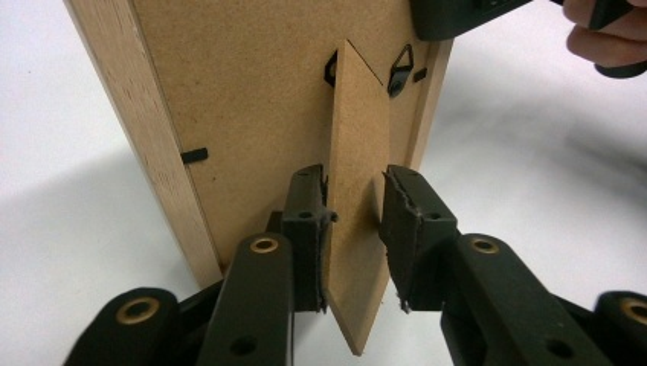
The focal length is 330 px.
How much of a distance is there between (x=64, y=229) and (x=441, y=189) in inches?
7.32

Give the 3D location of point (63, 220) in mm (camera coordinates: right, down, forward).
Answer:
(-113, 16, 142)

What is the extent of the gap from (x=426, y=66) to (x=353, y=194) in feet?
0.254

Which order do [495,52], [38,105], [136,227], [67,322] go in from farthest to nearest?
[495,52]
[38,105]
[136,227]
[67,322]

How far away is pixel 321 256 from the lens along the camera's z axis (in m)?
0.074

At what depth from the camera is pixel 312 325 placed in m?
0.134

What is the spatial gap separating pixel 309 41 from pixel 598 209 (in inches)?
8.40

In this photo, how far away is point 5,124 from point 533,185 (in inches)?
11.67

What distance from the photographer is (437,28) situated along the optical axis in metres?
0.112

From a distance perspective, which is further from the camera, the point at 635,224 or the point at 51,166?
the point at 635,224

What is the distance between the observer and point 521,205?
7.64 inches

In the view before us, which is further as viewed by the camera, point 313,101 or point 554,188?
point 554,188

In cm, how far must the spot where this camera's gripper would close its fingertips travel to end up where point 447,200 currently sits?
9.5

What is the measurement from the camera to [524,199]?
197 mm

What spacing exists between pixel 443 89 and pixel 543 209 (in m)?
0.111

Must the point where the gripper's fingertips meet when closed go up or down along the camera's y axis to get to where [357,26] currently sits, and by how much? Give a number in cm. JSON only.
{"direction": "up", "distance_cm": 5.2}

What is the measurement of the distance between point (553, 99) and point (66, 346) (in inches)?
13.52

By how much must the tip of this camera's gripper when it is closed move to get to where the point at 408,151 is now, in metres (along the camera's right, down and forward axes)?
(0.032, -0.023, 0.051)

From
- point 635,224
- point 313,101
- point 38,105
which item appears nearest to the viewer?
point 313,101

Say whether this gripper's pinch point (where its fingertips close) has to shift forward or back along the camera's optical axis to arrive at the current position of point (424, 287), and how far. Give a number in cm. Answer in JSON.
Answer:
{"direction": "back", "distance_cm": 3.9}

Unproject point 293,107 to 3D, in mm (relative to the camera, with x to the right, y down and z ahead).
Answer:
(-9, -23, 102)

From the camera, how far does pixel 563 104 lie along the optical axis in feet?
0.882

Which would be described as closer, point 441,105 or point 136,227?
point 136,227

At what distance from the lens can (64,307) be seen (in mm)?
123

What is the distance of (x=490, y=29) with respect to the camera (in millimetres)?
328

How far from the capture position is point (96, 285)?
12.9 cm

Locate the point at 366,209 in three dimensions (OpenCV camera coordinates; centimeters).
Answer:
(1.2, 0.8, 9.5)
